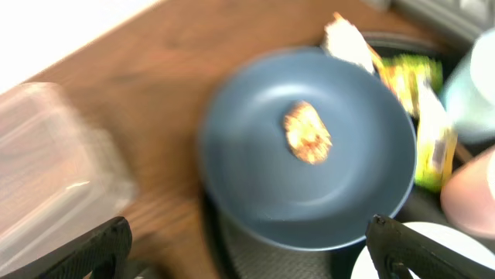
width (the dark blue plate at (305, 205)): 19.7 centimeters
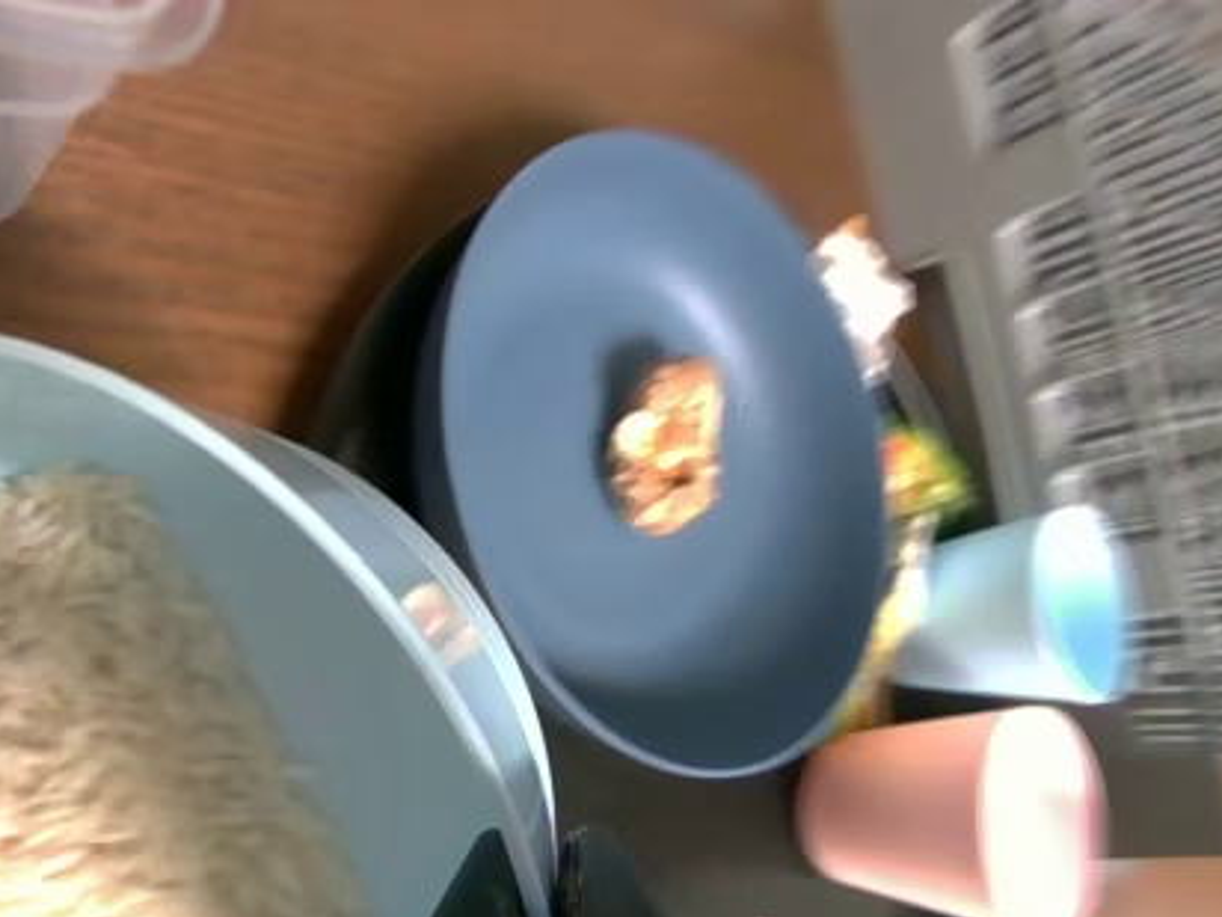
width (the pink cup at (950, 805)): 6.5 centimeters
